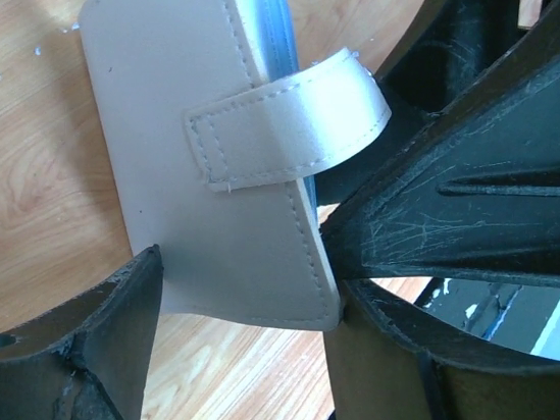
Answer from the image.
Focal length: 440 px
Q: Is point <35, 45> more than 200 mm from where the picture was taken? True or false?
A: False
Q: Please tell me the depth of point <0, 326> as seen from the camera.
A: Its depth is about 135 mm.
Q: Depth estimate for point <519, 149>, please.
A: Depth: 102 mm.
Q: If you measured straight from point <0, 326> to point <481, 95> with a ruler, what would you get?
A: Somewhere around 152 mm.
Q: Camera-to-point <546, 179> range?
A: I'd estimate 104 mm.
